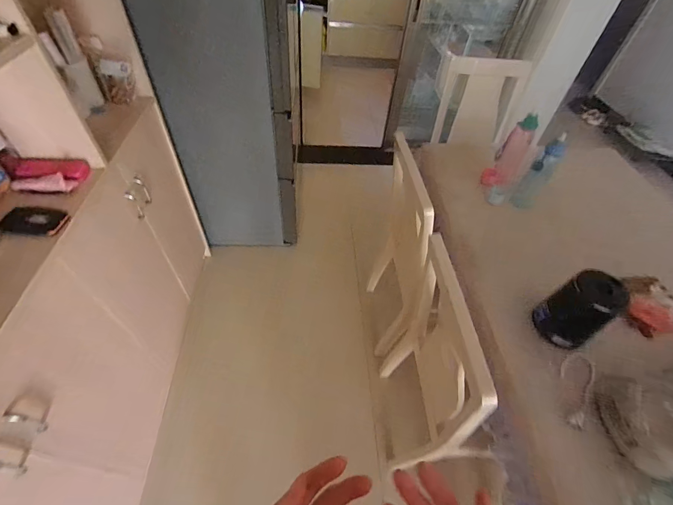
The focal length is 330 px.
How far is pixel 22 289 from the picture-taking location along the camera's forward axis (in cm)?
63.0

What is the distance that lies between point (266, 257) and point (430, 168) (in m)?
1.017

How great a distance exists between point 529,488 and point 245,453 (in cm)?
105.1

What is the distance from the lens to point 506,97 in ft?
5.314

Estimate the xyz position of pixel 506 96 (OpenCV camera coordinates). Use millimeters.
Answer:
(839, -773, 1616)

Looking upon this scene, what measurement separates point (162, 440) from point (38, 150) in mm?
1069

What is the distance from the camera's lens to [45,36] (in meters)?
0.922

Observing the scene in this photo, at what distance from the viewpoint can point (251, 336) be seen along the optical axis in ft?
5.446

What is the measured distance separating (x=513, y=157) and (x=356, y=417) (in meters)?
1.164

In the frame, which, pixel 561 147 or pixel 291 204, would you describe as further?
pixel 291 204

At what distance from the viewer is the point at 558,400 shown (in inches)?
28.75

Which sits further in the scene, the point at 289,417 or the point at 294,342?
the point at 294,342

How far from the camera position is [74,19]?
93.9 centimetres

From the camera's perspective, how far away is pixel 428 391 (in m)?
1.073

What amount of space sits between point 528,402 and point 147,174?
1.317 metres

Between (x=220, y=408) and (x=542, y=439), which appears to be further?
(x=220, y=408)

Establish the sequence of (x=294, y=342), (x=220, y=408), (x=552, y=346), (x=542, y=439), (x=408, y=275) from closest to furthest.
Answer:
1. (x=542, y=439)
2. (x=552, y=346)
3. (x=408, y=275)
4. (x=220, y=408)
5. (x=294, y=342)

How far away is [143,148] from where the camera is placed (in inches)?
42.55

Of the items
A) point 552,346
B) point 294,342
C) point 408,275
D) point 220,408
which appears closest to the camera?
point 552,346

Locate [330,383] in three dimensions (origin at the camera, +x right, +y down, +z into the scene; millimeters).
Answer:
(-28, 594, 1485)

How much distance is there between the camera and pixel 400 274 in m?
1.302

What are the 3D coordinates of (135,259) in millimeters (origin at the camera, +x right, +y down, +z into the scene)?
(-684, 23, 1111)

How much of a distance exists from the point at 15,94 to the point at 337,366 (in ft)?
4.603
